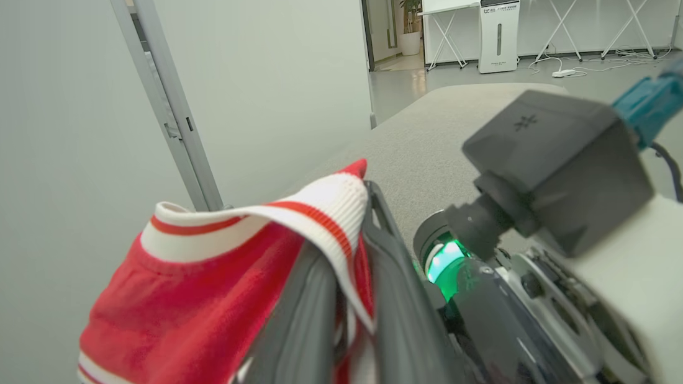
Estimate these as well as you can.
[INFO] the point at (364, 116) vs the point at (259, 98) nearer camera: the point at (259, 98)
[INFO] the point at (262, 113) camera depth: 36.1 inches
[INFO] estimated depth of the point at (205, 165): 31.0 inches
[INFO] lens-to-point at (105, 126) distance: 23.1 inches
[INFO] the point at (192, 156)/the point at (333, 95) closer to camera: the point at (192, 156)
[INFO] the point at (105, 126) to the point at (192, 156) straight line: 7.9 inches
